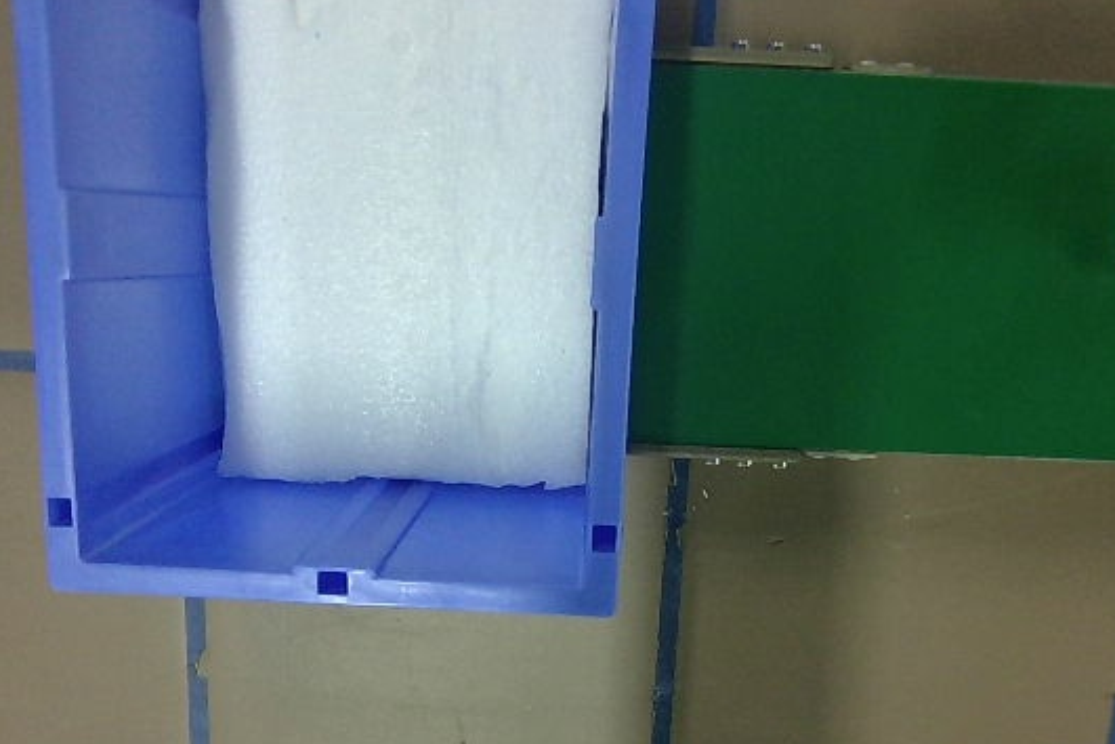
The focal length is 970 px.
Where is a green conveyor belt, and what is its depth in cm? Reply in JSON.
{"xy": [880, 257], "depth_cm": 38.8}
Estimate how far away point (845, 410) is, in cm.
39.9
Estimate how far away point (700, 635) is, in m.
0.497
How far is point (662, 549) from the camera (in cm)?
48.8
